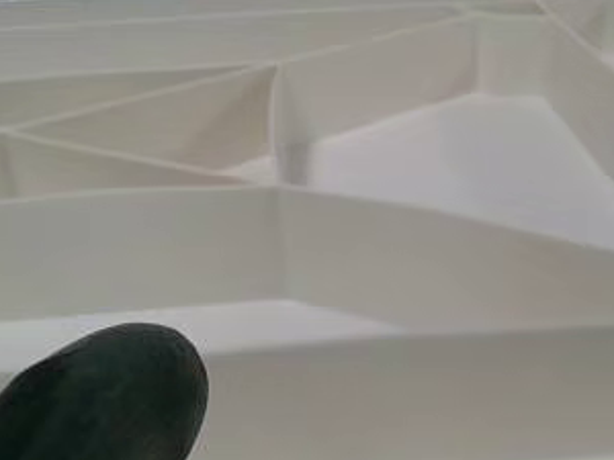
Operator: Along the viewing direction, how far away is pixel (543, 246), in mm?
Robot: Approximately 167 millimeters.
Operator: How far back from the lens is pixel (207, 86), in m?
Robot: Approximately 0.27 meters.
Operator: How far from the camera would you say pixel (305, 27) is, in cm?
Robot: Approximately 31 centimeters.
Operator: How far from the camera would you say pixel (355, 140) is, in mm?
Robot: Approximately 280 millimeters.
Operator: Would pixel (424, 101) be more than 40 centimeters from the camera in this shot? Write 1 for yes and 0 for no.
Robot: 0
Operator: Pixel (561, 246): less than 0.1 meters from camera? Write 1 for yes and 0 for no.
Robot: 0
